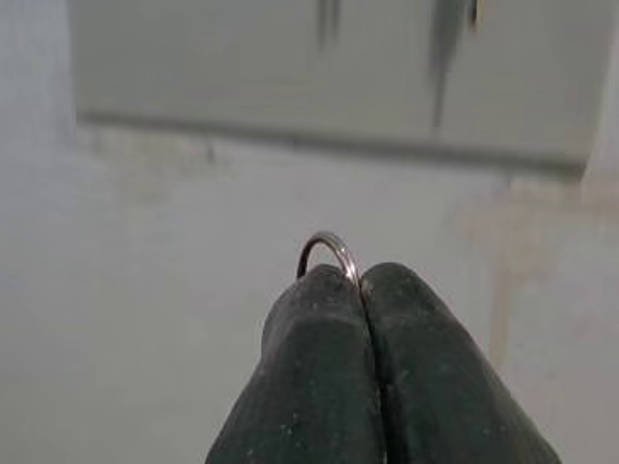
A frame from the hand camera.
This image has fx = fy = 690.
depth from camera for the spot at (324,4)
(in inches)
13.5 in

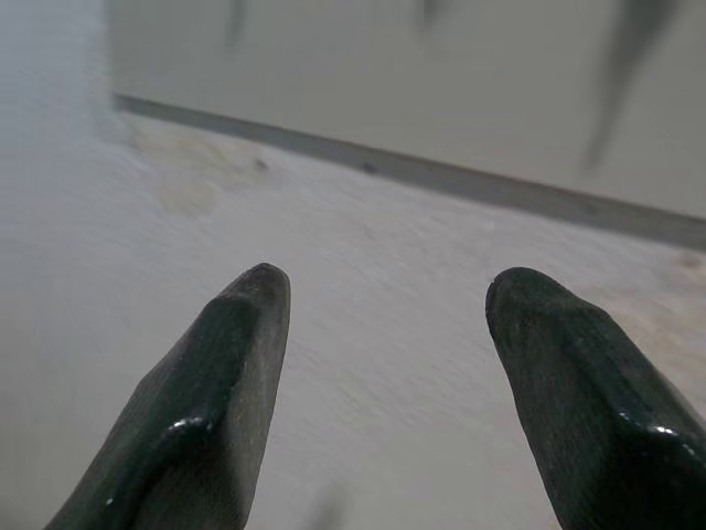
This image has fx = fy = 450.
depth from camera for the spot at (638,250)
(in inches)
5.5 in

